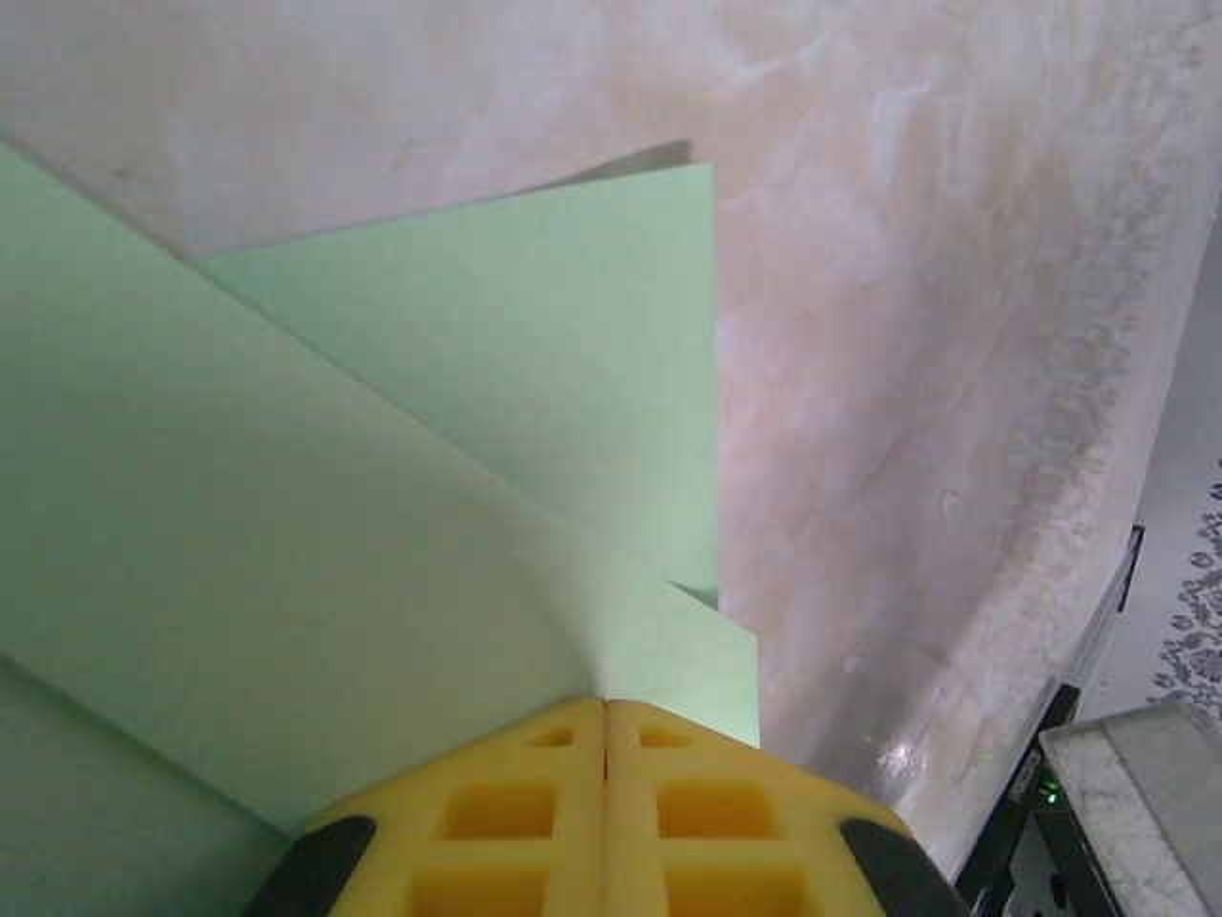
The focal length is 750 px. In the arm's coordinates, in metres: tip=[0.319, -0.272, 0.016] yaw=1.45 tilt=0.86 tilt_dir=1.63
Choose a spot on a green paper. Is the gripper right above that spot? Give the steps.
Green paper: at (256, 568)
Going straight down, the gripper lands at: (590, 731)
Error right in the picture: about -0.038 m
Error up in the picture: about 0.037 m
Picture right, in the arm's axes = (cos(yaw), sin(yaw)) = (cos(1.45), sin(1.45)) = (0.121, 0.993)
Picture up, in the arm's axes = (-sin(yaw), cos(yaw)) = (-0.993, 0.121)
Move = error right * picture right + error up * picture up = -0.038 * (0.121, 0.993) + 0.037 * (-0.993, 0.121) = (-0.041, -0.033) m
Goal = tip + move = (0.319, -0.272) + (-0.041, -0.033) = (0.278, -0.305) m
Length of the move = sqrt((-0.041)^2 + (-0.033)^2) = 0.053 m
Lined up (within 0.02 m)? 0.053 >= 0.02, so no
